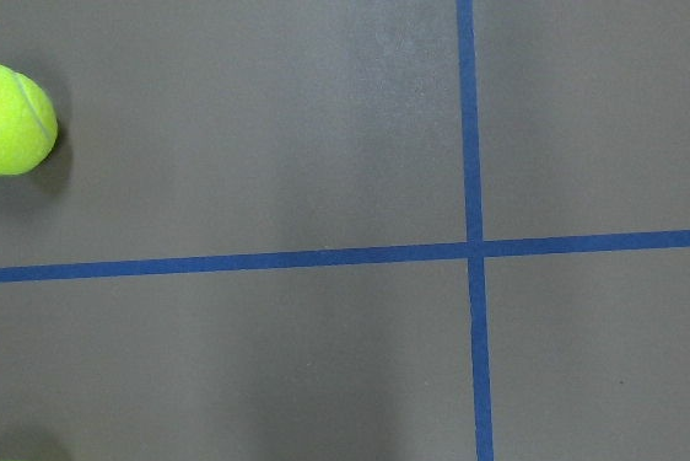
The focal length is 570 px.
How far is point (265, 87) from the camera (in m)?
0.38
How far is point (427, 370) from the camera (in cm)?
35.3
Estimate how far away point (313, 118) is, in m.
0.37
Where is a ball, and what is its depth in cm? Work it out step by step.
Location: (10, 128)
Edges: (10, 69), (10, 173)
Size in the image = 173 - 69 = 104 px
Actual size ≈ 6.3 cm
Distance = focal length · actual size / size in the image = 570 · 6.3 / 104 = 34.5 cm
